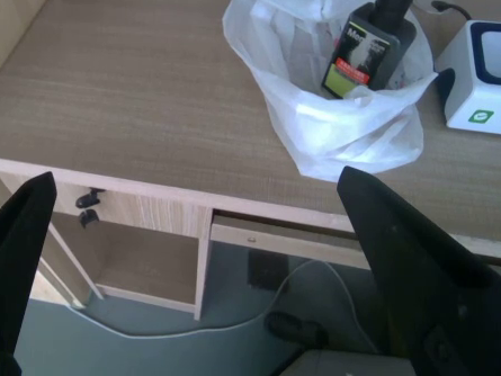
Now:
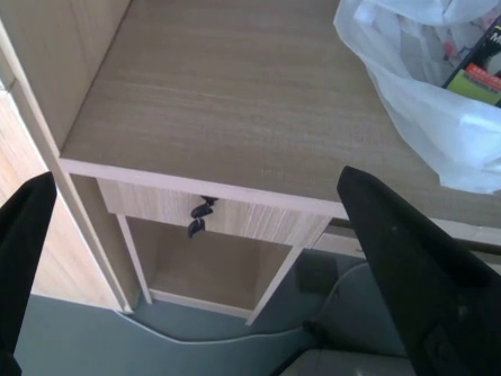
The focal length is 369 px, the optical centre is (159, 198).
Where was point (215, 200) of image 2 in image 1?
[102, 192]
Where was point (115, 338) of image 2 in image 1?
[65, 332]
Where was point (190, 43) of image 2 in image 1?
[95, 40]
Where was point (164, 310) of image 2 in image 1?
[116, 305]
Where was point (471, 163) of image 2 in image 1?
[311, 152]
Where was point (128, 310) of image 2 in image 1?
[79, 305]
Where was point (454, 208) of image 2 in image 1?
[311, 196]
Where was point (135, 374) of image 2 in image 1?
[83, 368]
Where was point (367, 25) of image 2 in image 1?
[263, 21]
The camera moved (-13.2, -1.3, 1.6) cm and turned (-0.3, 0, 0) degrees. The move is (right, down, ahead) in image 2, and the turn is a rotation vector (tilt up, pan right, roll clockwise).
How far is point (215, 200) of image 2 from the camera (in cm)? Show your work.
Match in image 1: (102, 192)
Lens distortion: small
Corrected for the turn = (102, 192) rotated by (0.3, 0, 0) degrees = (102, 190)
Parallax in x = 102 - 215 = -113 px
Pixels from centre = 102 - 159 = -57 px
Depth = (focal length * move right - pixels from centre * move ahead) / parallax = (369 * (-13.2) - (-57) * 1.6) / (-113) = (-4870.8 - (-91.2)) / (-113) = -4779.6 / (-113) = 42.3 cm
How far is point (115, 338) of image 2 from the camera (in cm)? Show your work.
Match in image 1: (65, 332)
Lens distortion: small
Corrected for the turn = (65, 332) rotated by (0.3, 0, 0) degrees = (65, 330)
Parallax in x = 65 - 115 = -50 px
Pixels from centre = 65 - 159 = -94 px
Depth = (focal length * move right - pixels from centre * move ahead) / parallax = (369 * (-13.2) - (-94) * 1.6) / (-50) = (-4870.8 - (-150.4)) / (-50) = -4720.4 / (-50) = 94.4 cm
